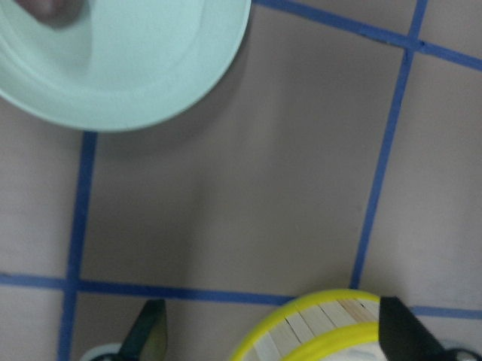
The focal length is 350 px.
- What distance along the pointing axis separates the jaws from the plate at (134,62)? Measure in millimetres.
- 102 millimetres
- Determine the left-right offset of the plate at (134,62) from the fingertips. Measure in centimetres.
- 9.0 centimetres left
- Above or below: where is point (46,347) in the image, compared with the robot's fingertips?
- below
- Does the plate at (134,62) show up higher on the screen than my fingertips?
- yes
